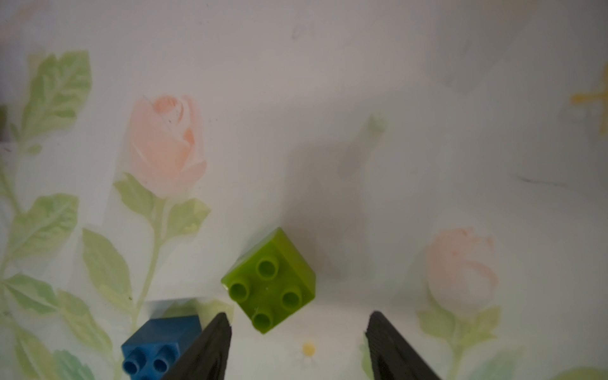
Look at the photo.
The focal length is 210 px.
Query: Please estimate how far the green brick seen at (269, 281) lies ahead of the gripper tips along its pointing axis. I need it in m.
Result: about 0.007m
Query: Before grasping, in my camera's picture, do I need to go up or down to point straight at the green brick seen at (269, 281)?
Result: up
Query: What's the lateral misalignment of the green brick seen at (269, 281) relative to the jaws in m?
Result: 0.014m left
